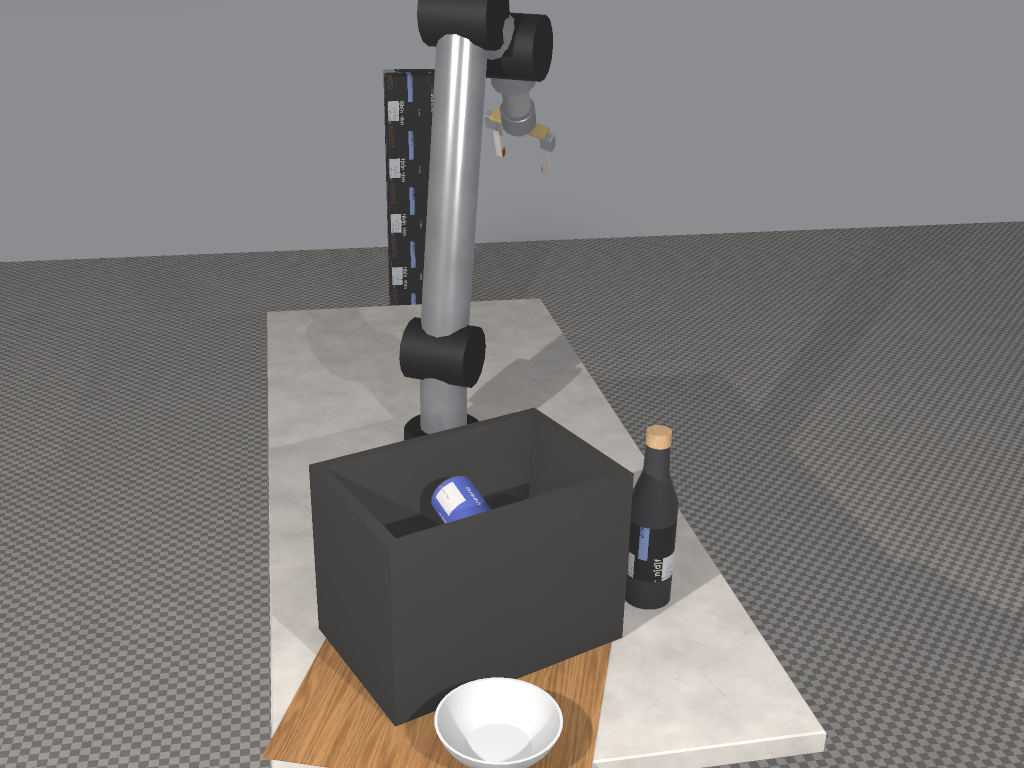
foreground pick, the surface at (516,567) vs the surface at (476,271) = The surface at (516,567).
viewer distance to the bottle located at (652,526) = 1.35 metres.
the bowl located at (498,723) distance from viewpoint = 1.19 metres.
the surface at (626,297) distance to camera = 5.17 metres.
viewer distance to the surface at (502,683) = 1.21 metres.
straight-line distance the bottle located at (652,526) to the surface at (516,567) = 0.22 metres.
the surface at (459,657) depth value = 1.21 metres.
